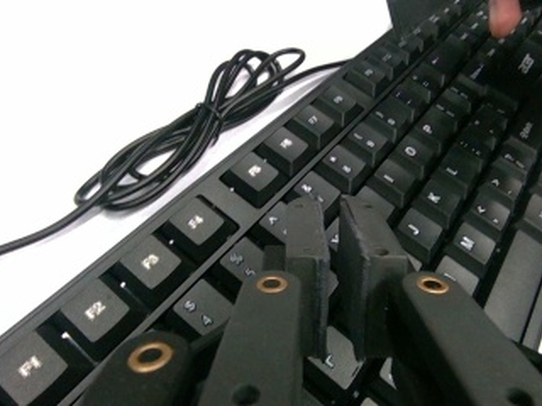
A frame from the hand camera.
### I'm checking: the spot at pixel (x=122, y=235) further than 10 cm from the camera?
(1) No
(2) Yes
2

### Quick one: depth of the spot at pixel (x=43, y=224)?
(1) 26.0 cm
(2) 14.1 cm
2

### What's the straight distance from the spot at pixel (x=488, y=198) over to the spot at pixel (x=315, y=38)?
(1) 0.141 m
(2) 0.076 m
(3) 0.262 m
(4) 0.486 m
1

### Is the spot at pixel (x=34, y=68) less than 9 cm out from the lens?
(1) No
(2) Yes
1

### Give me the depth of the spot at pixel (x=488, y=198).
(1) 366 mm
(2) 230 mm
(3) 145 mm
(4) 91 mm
3

